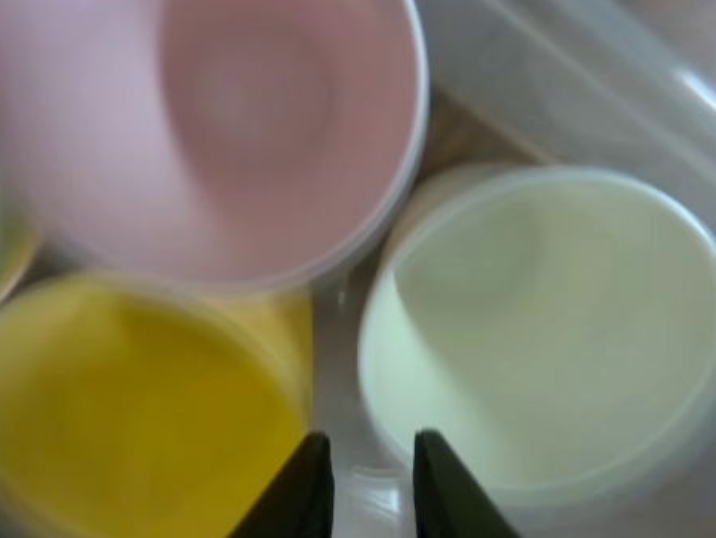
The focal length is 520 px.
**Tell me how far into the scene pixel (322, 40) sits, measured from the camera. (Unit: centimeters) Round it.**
16

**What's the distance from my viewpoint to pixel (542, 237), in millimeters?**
174

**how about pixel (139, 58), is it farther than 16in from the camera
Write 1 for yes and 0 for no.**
0

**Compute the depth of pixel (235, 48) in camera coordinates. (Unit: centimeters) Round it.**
17

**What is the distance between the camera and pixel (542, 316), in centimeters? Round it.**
18

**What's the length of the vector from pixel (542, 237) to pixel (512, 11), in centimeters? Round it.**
7

